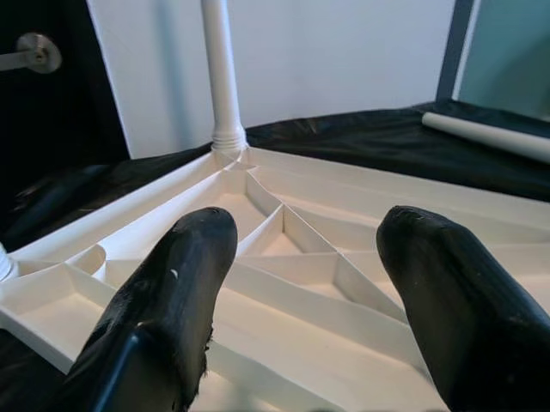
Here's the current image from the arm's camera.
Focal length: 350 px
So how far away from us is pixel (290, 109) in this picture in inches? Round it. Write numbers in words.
thirty inches

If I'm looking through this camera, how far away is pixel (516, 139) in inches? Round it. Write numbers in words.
twenty-two inches

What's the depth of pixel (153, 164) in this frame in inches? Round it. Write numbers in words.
twenty-two inches

